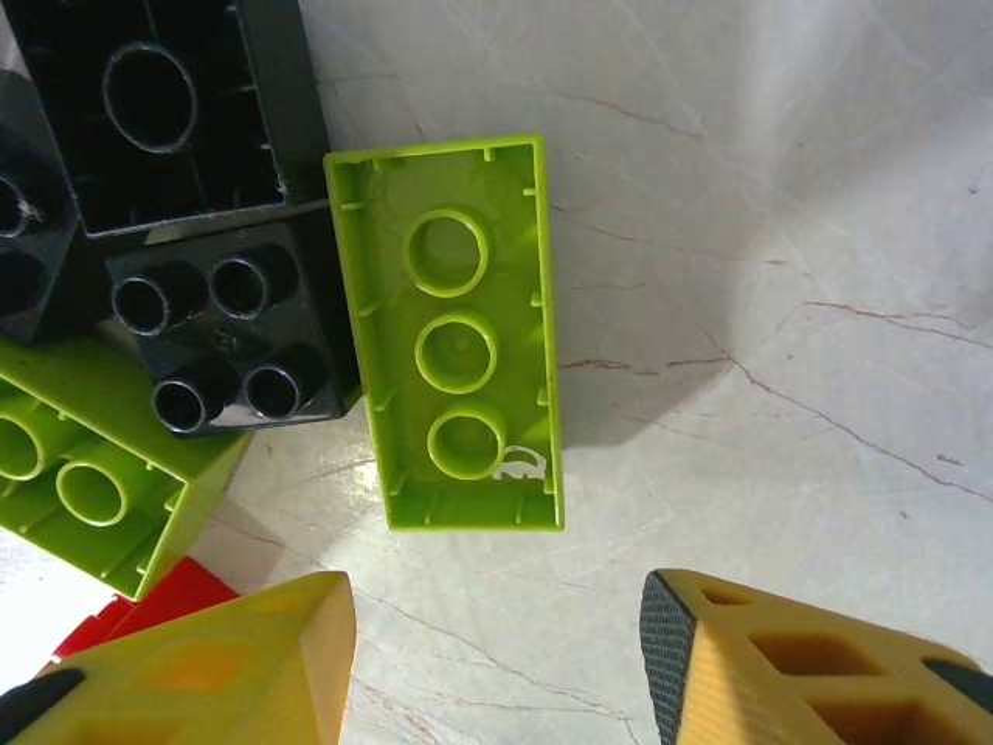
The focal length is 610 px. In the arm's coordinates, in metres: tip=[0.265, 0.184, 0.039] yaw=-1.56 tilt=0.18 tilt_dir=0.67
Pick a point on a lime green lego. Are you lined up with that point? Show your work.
Lime green lego: pixel (439, 224)
Spot straight below the gripper: (507, 552)
Offset right in the picture: about -0.010 m
Offset up in the picture: about 0.055 m
Picture right, in the arm's axes = (cos(yaw), sin(yaw)) = (cos(-1.56), sin(-1.56)) = (0.011, -1.000)
Picture up, in the arm's axes = (-sin(yaw), cos(yaw)) = (1.000, 0.011)
Move = offset right * picture right + offset up * picture up = -0.010 * (0.011, -1.000) + 0.055 * (1.000, 0.011) = (0.055, 0.011) m
Target = tip + move = (0.265, 0.184) + (0.055, 0.011) = (0.320, 0.195) m
Distance to move = sqrt(0.055^2 + 0.011^2) = 0.056 m
Lined up (within 0.02 m)? 0.056 >= 0.02, so no
